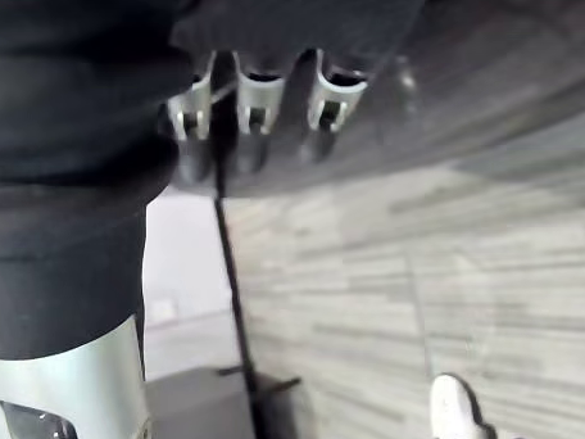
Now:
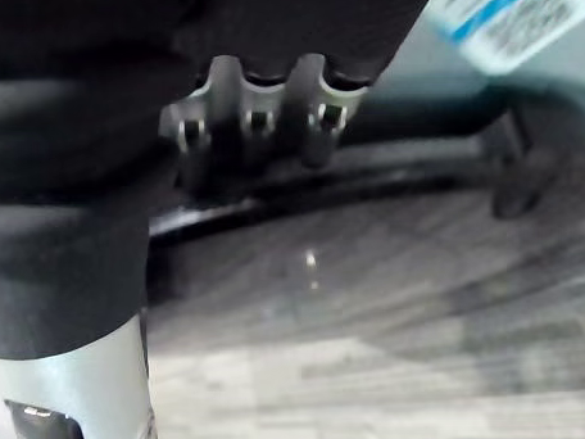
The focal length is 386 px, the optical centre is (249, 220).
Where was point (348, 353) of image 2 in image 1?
[440, 185]
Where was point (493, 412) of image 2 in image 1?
out of view
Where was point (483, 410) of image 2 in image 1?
[582, 221]
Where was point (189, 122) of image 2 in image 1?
on the gripper
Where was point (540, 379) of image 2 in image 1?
out of view
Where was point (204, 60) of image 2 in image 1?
on the gripper
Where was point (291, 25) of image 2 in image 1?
on the gripper
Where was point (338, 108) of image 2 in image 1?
on the gripper
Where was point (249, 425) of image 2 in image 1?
[338, 261]
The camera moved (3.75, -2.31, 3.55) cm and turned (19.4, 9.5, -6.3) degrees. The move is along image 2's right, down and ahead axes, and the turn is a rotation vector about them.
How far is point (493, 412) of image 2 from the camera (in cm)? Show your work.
In image 1: out of view, so can't triangulate
Estimated depth ≈ 50.5 cm
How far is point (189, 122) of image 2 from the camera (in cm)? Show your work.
In image 1: it moves with the camera, so can't triangulate
Estimated depth ≈ 10.6 cm
